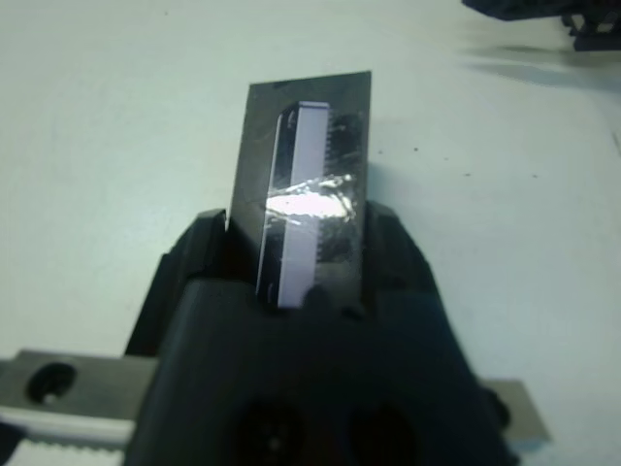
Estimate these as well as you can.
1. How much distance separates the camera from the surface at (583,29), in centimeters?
~15.9 centimeters
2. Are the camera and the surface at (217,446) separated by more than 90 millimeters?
no
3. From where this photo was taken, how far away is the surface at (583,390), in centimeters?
~11.7 centimeters
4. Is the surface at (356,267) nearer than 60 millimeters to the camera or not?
no
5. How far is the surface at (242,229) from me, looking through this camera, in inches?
~4.0 inches
